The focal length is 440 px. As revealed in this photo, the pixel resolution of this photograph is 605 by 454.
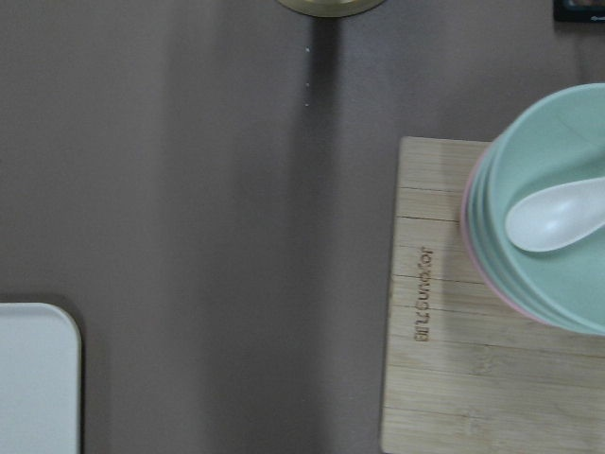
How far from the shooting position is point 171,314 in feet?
1.170

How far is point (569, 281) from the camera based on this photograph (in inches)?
10.36

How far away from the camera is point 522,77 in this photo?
350 millimetres

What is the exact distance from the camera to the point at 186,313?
0.356m

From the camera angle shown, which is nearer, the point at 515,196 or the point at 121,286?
the point at 515,196

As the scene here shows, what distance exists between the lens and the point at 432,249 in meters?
0.330

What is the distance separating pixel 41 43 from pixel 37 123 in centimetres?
7.2

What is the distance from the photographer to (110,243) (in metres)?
0.365

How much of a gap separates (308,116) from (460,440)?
0.897ft

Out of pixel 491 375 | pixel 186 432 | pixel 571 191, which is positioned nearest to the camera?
pixel 571 191

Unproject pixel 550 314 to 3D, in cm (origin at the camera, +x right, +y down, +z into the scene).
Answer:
(12.7, 4.6, 22.5)

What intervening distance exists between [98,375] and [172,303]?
8.5cm

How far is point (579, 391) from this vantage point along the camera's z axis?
1.034 ft

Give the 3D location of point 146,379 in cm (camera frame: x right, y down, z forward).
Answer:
(-12.7, 12.5, 35.4)

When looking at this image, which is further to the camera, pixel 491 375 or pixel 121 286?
pixel 121 286

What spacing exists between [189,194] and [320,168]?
0.364ft

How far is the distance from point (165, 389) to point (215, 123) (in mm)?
221

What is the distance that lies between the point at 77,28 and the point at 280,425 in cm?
37.8

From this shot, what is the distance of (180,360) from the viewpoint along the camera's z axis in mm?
353

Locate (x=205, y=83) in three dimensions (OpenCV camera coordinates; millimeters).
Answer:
(-83, -120, 370)

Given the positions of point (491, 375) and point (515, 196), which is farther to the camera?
point (491, 375)

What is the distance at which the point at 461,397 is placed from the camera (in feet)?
1.051

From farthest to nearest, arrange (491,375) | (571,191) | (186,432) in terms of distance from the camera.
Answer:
(186,432), (491,375), (571,191)
